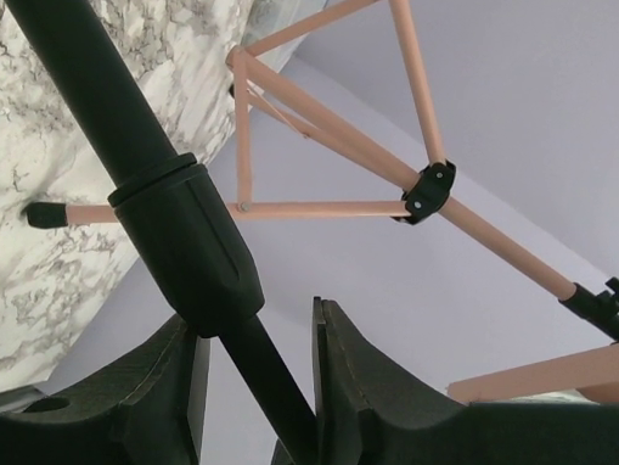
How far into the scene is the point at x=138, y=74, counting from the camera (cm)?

about 36.3 centimeters

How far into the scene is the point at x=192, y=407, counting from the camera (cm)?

about 11.0 centimeters

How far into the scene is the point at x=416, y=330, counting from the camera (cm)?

about 86.1 centimeters

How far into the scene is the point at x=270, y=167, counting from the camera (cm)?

about 86.7 centimeters

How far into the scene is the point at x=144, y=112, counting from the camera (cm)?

about 10.5 centimeters

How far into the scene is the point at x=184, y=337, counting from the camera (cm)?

about 10.6 centimeters

